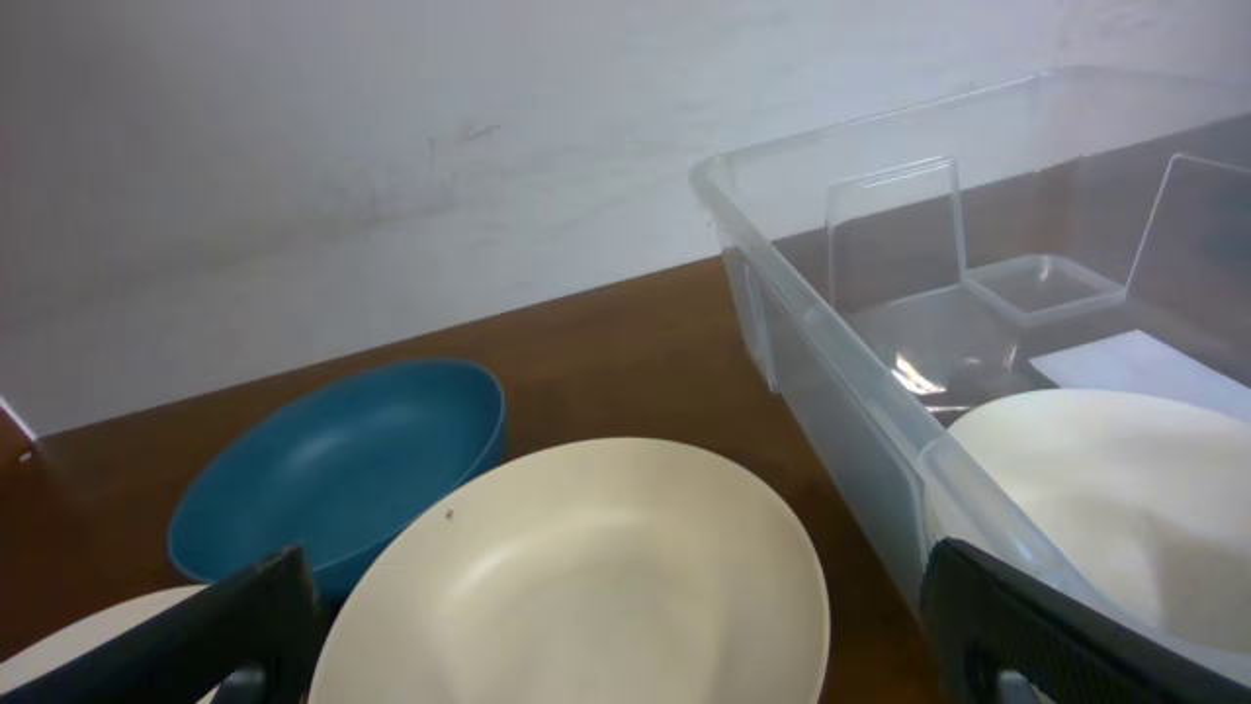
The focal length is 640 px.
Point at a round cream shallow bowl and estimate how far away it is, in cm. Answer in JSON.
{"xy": [606, 577], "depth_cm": 31.3}
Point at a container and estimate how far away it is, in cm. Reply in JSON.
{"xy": [997, 225], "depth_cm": 46.2}
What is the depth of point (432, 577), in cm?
30.2
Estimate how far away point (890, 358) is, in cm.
41.2
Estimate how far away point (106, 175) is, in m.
0.515
